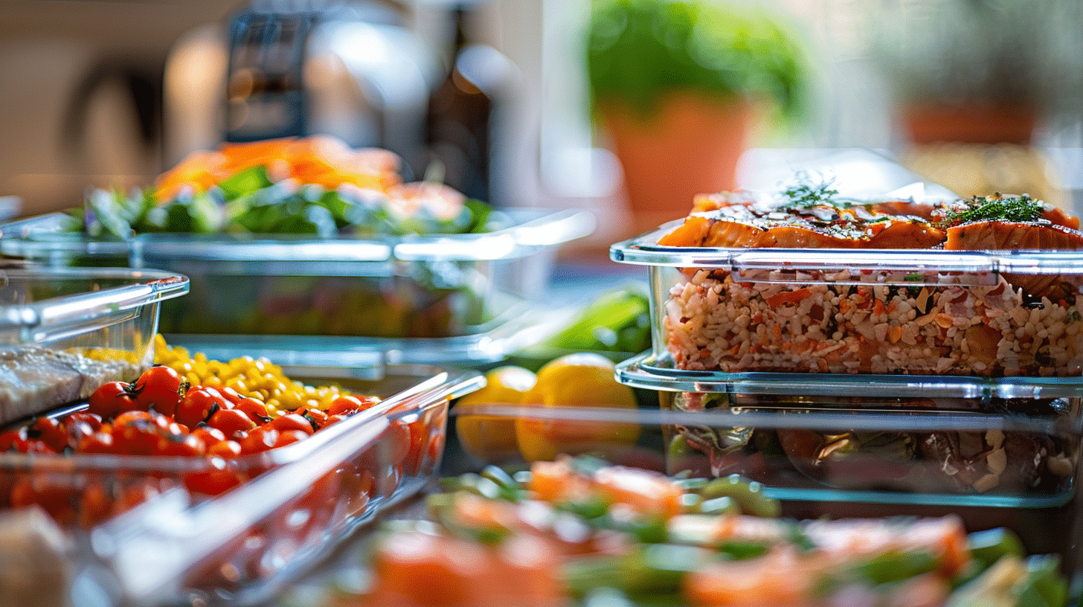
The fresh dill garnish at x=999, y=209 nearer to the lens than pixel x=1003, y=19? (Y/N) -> Y
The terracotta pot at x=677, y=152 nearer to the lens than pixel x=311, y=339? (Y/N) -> N
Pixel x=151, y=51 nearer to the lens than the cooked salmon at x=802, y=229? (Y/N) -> N
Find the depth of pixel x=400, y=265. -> 29 in
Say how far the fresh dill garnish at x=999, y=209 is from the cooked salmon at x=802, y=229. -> 3 in
